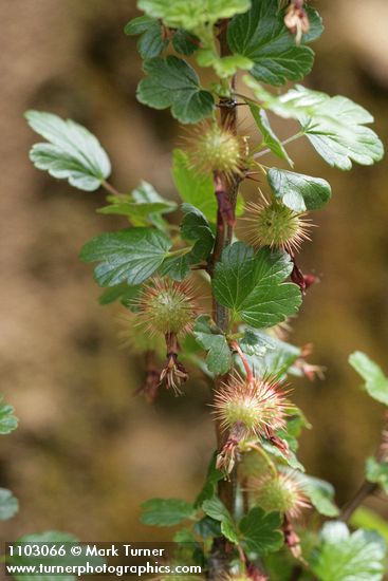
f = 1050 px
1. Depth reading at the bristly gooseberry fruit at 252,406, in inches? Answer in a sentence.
It's roughly 10.0 inches from the lens.
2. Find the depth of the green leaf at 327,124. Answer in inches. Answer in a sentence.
It's 9.5 inches away.
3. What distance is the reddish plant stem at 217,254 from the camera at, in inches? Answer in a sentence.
Its depth is about 10.4 inches.
